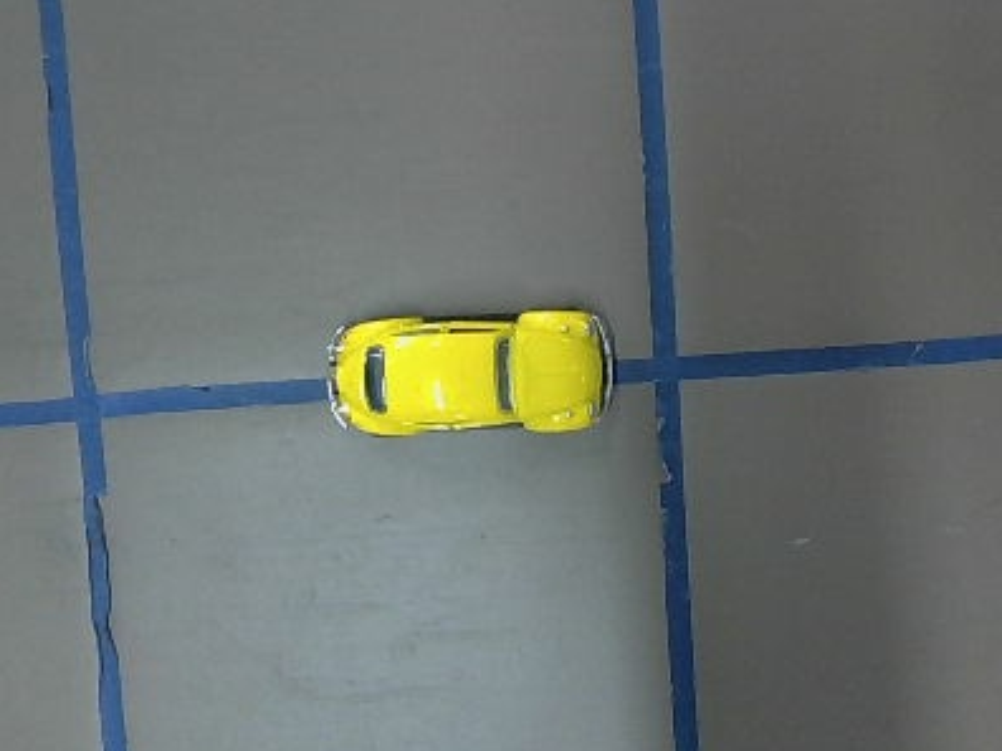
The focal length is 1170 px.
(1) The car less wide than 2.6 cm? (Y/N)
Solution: N
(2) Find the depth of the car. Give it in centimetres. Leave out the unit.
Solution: 45
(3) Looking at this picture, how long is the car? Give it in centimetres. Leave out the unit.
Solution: 11
